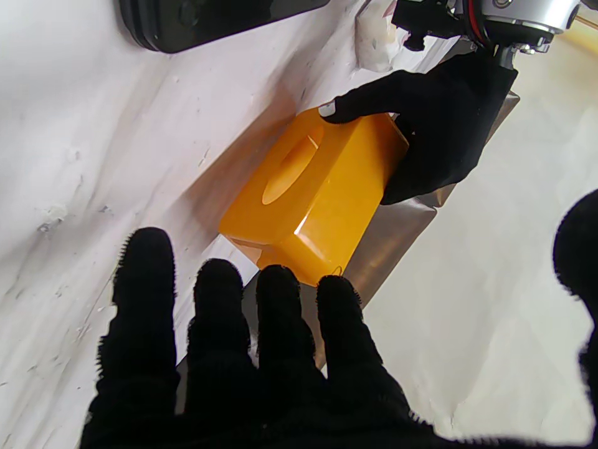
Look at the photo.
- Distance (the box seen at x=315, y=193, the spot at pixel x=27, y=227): 17.5 centimeters
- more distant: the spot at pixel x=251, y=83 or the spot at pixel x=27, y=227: the spot at pixel x=251, y=83
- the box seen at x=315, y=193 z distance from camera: 25.1 centimeters
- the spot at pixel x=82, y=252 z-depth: 21.6 centimeters
